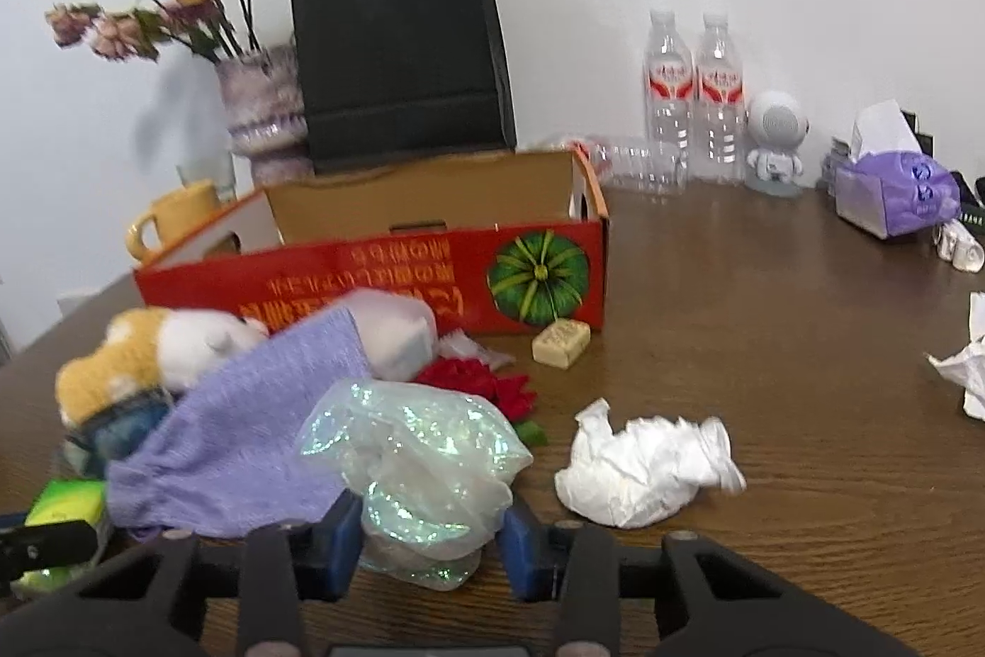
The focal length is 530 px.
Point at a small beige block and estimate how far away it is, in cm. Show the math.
Position in the image: (561, 343)
Edge pixels: (536, 336), (584, 349)
Size in the image = √((584 − 536)² + (349 − 336)²) = 50 px
Actual size ≈ 2.8 cm
Distance from the camera = focal length × actual size / size in the image = 530 × 2.8 / 50 = 29.7 cm
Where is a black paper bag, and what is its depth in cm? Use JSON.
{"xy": [403, 68], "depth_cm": 55.3}
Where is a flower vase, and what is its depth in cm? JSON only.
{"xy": [261, 93], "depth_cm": 61.0}
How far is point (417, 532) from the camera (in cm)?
12.3
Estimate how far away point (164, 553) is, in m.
0.079
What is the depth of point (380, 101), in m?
0.583
